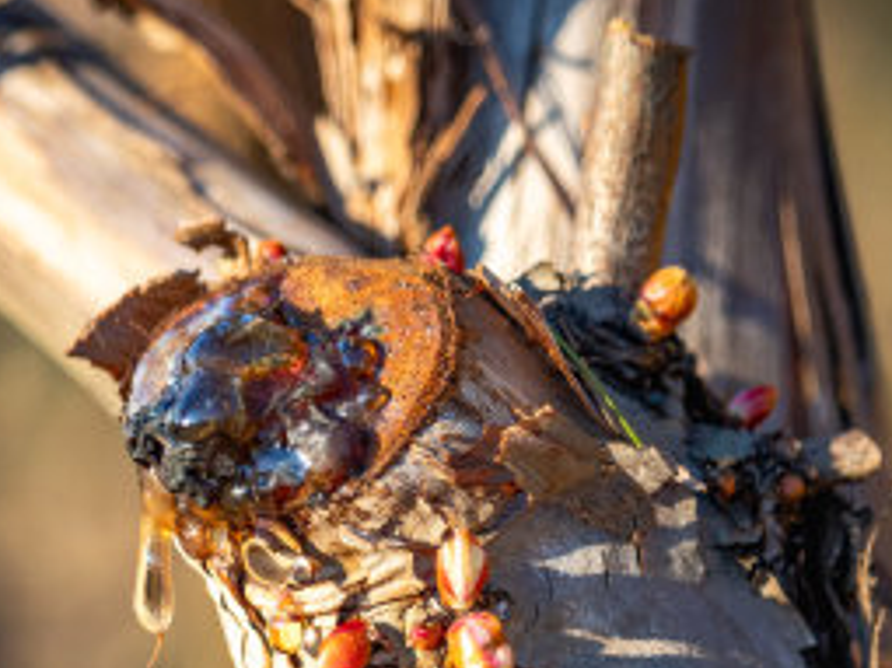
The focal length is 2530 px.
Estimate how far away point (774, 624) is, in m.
0.188
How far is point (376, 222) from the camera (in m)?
0.235
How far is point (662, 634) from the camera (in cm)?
18.2
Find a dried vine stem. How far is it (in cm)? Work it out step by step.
Location: (631, 155)
Edges: (613, 285), (648, 36)
Apparent size = √((648 − 613)² + (285 − 36)²) = 251 px
True size ≈ 2.0 cm
Depth = focal length × true size / apparent size = 2530 × 2.0 / 251 = 20.2 cm
